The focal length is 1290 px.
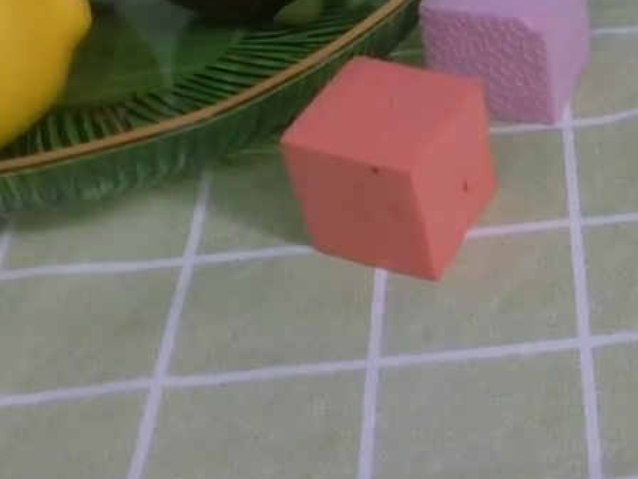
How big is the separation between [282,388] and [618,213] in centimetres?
9.5

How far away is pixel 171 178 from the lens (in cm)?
36.0

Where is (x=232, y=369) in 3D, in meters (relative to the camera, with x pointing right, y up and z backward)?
(-0.019, -0.030, -0.307)

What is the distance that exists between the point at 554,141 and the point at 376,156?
0.072m

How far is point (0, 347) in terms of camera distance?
1.067 ft

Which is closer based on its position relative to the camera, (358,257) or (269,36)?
(358,257)

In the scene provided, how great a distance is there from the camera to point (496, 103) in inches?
13.87

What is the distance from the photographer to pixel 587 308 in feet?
0.985

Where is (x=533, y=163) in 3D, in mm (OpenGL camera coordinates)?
(57, 20, -340)

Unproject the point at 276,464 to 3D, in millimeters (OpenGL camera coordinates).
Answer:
(-9, -48, -285)

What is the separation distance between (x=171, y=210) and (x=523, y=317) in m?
0.102

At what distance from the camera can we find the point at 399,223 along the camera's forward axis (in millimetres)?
306

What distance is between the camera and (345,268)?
0.324m

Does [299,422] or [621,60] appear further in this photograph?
[621,60]

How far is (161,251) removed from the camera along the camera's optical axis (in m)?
0.340

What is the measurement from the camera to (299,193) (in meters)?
0.316

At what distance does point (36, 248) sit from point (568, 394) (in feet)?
0.477

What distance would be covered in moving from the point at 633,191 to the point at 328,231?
7.9cm

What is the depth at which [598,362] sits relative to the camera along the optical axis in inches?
11.33

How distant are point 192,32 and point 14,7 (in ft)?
0.253
